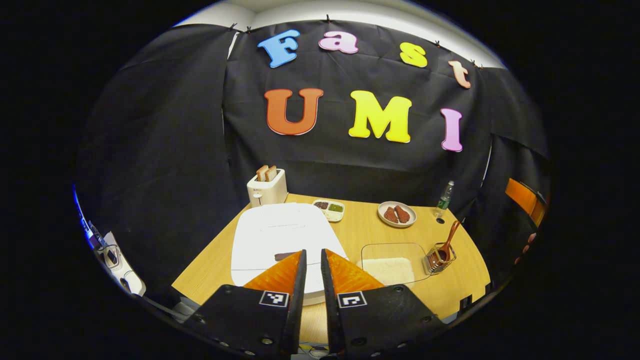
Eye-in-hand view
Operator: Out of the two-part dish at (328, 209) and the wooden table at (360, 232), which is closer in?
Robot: The wooden table.
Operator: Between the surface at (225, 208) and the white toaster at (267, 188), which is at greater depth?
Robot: The surface at (225, 208).
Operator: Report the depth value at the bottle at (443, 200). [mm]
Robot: 574 mm.
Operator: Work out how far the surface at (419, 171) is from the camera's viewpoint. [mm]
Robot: 752 mm.
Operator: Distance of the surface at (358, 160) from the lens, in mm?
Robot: 787 mm.
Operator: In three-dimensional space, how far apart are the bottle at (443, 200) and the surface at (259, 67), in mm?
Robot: 1230 mm.
